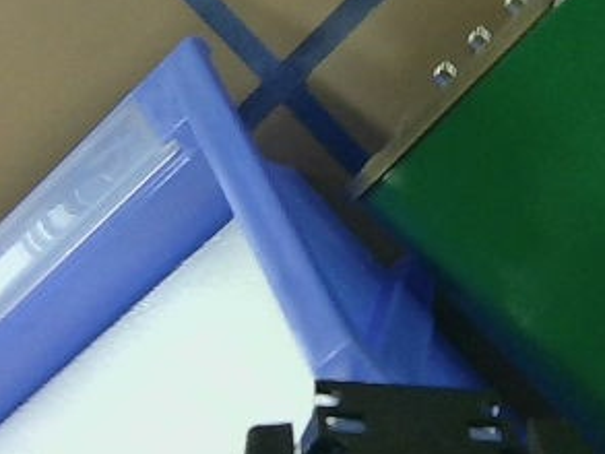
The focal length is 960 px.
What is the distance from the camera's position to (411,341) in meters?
0.276

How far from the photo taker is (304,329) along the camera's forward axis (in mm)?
255

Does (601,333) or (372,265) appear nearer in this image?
(601,333)

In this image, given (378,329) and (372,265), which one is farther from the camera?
(372,265)

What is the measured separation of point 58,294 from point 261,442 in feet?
0.588

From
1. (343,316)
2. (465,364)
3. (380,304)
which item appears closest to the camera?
(343,316)

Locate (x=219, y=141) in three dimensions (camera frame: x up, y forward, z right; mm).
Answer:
(25, 276, -24)

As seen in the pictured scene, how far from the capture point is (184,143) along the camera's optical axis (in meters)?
0.288

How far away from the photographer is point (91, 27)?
352 millimetres

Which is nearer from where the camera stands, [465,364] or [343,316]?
[343,316]

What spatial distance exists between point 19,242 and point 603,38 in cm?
18.9

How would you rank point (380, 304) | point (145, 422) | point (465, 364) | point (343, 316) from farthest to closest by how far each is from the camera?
point (145, 422), point (465, 364), point (380, 304), point (343, 316)

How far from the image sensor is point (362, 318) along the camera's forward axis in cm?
26.6

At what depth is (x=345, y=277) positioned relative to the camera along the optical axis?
285mm

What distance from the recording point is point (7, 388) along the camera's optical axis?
34.3cm

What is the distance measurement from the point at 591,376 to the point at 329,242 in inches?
3.40

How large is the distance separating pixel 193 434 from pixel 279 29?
144 millimetres

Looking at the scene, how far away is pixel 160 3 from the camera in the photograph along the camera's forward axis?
1.139 feet

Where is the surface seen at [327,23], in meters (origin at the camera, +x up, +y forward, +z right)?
(0.073, 0.340, 0.009)

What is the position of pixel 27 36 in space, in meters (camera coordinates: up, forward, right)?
(0.071, 0.356, -0.102)

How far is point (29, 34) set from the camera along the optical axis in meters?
0.355

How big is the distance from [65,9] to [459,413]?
0.811ft

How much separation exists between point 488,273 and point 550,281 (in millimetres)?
17
